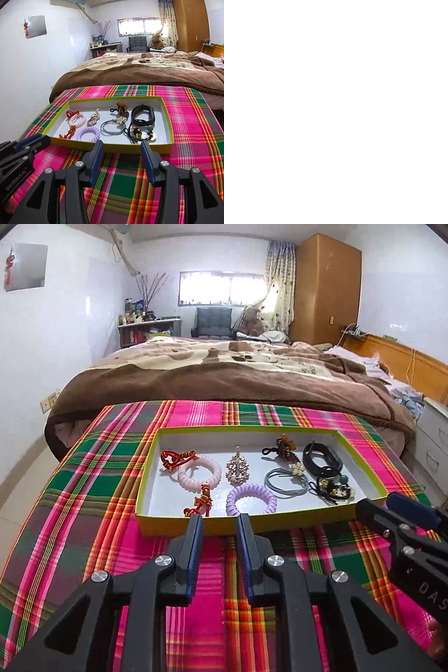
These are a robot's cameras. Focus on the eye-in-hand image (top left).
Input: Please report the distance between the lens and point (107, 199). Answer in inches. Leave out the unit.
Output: 4.8
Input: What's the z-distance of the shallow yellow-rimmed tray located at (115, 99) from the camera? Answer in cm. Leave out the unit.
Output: 29.3
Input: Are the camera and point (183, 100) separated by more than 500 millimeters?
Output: No
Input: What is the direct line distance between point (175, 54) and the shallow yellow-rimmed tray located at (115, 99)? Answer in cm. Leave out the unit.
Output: 127.0
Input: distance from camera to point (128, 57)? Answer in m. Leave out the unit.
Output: 1.190
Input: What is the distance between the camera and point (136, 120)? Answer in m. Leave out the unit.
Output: 0.227
